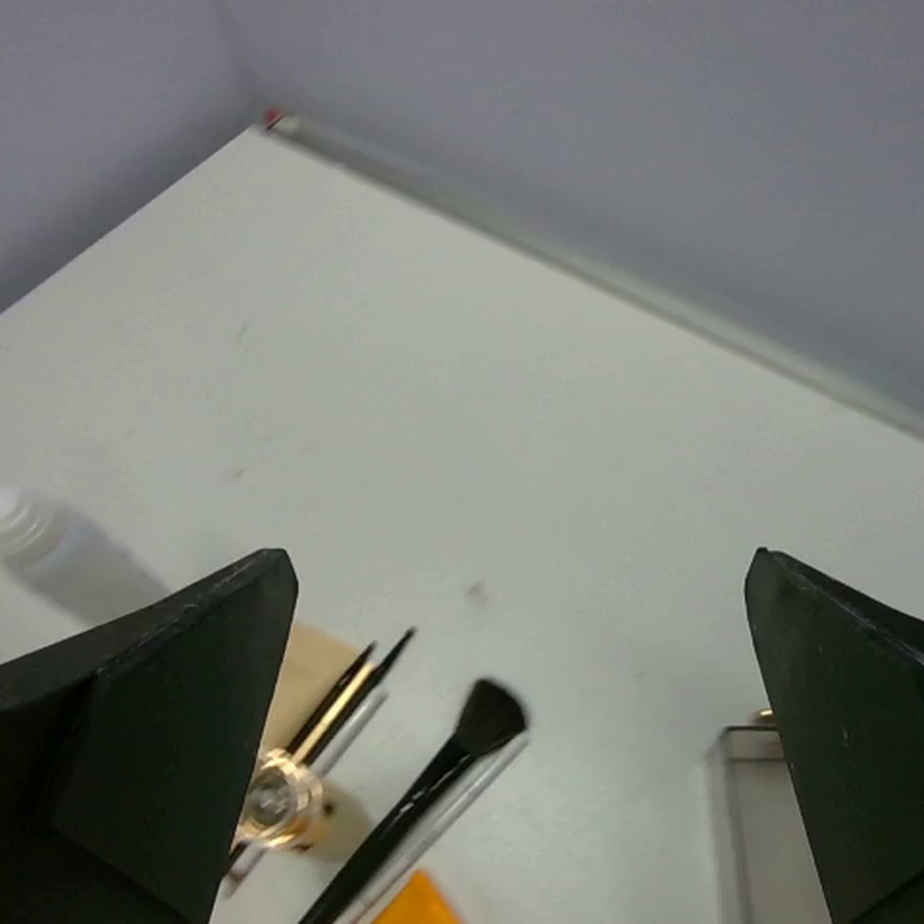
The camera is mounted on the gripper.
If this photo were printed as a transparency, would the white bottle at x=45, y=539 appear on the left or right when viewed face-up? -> Left
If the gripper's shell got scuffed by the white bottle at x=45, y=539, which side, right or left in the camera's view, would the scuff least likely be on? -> Right
